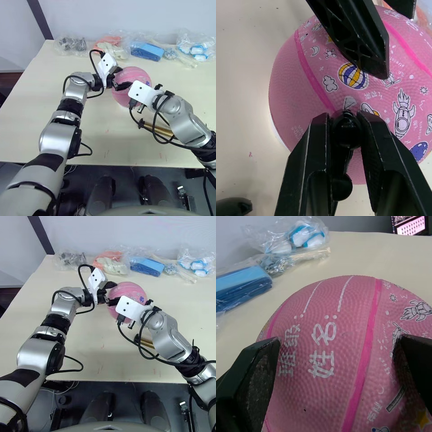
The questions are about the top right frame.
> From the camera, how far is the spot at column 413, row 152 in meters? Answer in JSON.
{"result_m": 0.119}
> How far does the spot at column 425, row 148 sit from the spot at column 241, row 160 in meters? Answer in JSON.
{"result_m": 0.175}
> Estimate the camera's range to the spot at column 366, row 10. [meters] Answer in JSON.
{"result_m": 0.081}
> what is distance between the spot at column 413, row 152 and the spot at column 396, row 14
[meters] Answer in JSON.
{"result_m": 0.103}
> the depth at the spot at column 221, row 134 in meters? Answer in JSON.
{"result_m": 0.182}
